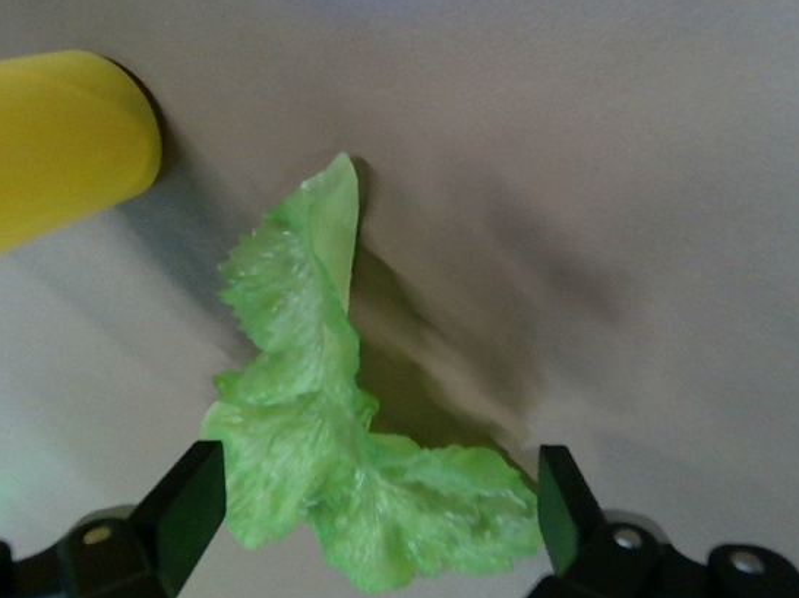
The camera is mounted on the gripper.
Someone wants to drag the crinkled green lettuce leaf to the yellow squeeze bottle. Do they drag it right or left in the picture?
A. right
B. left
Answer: B
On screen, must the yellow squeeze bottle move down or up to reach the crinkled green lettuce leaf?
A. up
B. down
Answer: B
